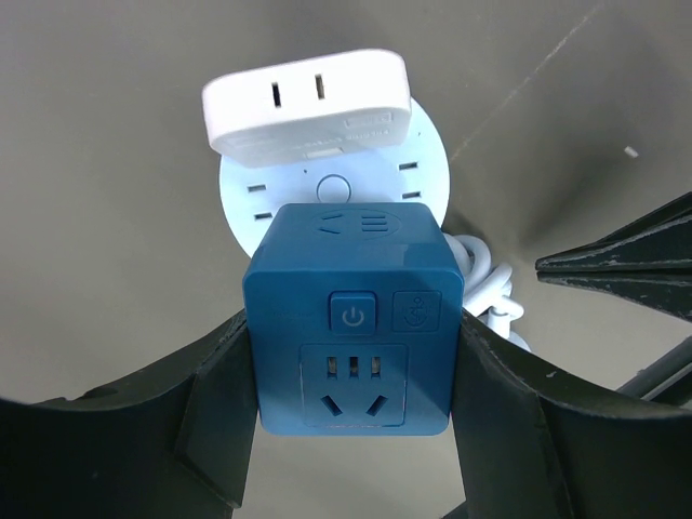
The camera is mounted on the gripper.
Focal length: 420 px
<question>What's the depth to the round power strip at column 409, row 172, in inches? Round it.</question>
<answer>7 inches</answer>
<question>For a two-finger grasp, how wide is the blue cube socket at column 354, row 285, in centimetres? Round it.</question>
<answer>6 centimetres</answer>
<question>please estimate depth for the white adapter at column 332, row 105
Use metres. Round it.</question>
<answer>0.12 metres</answer>
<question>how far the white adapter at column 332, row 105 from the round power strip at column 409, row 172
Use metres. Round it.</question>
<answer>0.07 metres</answer>
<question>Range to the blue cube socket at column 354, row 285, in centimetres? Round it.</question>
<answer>11 centimetres</answer>
